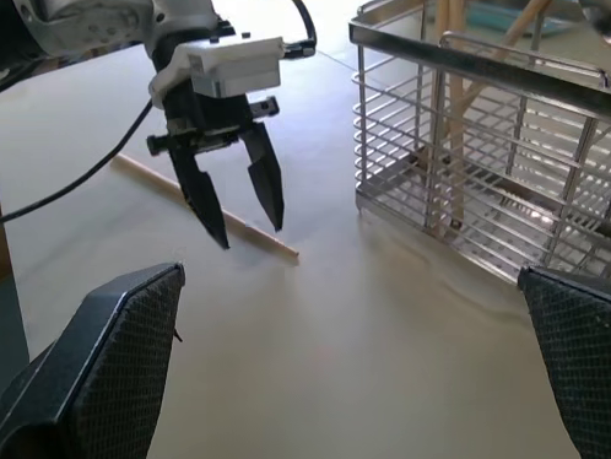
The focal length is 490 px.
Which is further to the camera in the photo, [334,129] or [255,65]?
[334,129]

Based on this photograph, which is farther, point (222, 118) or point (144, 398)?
point (222, 118)

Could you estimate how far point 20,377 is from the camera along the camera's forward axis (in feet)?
0.197

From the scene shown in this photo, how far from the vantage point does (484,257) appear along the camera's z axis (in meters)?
0.319

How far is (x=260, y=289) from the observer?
1.040 feet

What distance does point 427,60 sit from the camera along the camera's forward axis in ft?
0.784

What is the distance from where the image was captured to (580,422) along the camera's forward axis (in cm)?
8.1

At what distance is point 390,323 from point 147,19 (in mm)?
238

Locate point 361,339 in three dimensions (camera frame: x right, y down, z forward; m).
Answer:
(0.032, 0.063, 0.279)

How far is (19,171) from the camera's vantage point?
456 millimetres

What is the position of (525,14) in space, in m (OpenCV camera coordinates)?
(0.114, -0.112, 0.261)

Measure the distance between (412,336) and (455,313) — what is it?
0.101ft

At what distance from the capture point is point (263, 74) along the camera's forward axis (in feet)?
0.865

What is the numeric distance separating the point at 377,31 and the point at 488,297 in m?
0.164

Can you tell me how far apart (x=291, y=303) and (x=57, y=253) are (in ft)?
0.634

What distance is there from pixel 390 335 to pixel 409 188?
0.134 m

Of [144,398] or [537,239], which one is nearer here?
[144,398]

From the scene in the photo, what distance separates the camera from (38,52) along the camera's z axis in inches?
11.94

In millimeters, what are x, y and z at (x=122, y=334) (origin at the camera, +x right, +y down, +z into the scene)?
(-27, 15, 69)

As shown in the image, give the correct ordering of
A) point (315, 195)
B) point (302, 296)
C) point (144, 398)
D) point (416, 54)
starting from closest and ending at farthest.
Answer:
point (144, 398) < point (416, 54) < point (302, 296) < point (315, 195)

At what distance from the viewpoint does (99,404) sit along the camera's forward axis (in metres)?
0.060

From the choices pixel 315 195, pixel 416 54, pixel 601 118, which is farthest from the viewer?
pixel 315 195

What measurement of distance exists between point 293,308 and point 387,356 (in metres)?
0.065
